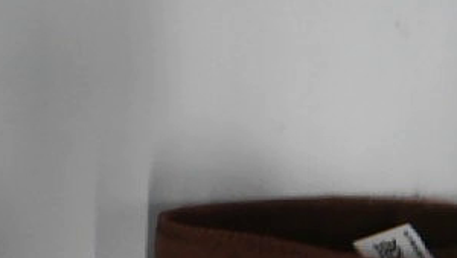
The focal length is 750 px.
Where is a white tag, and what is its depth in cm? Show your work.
Location: (395, 245)
Edges: (354, 242), (424, 242)
Apparent size = 424 - 354 = 70 px
Real size ≈ 2.6 cm
Distance from the camera = focal length × real size / apparent size = 750 × 2.6 / 70 = 27.9 cm
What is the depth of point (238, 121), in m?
0.290
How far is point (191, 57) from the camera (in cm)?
28.5
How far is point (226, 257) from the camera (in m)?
0.253
